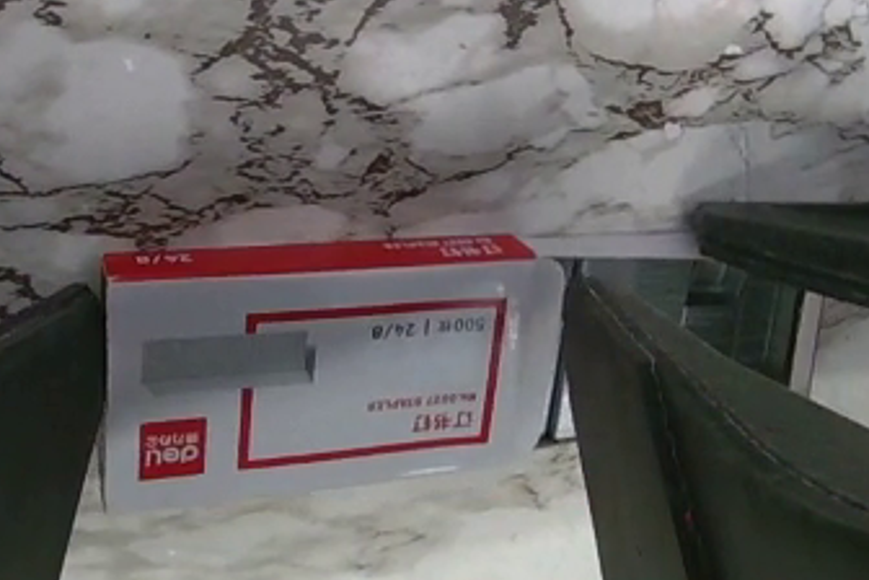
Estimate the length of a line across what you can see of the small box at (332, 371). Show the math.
Physical span ≈ 3.9 cm
Edges: (326, 243), (338, 486)
Apparent span = √((338 - 326)² + (486 - 243)²) = 243 px
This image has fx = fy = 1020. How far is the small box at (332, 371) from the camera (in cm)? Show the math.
Distance = focal length · physical span / apparent span = 1020 · 3.9 / 243 = 16.4 cm
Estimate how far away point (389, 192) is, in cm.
16.3
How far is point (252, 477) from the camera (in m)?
0.156
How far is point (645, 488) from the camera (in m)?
0.107
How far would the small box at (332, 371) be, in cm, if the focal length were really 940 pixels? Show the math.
Distance = focal length · physical span / apparent span = 940 · 3.9 / 243 = 15.1 cm
